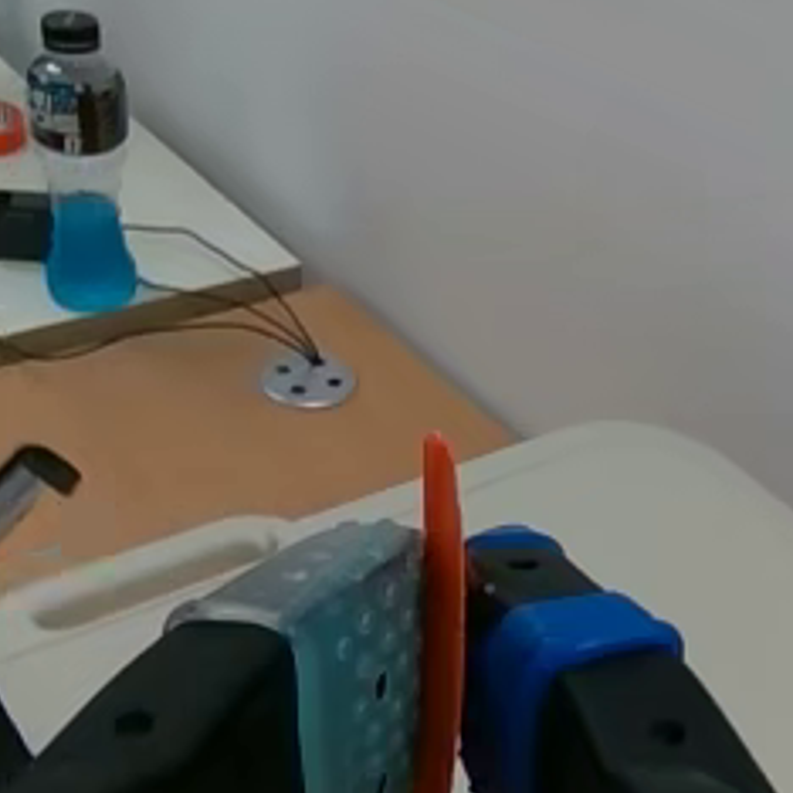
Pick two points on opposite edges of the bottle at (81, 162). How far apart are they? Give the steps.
Physical span ≈ 22.6 cm
Edges: (73, 10), (90, 308)
Span in the image = √((90 − 73)² + (308 − 10)²) = 298 px
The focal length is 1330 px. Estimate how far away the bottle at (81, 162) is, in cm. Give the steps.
Distance = focal length × physical span / span in the image = 1330 × 22.6 / 298 = 100.9 cm
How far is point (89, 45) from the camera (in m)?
0.94
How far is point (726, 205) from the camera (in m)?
0.79
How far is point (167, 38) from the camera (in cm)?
125.4
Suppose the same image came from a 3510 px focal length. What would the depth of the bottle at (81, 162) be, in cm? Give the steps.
Distance = focal length × physical span / span in the image = 3510 × 22.6 / 298 = 266.2 cm
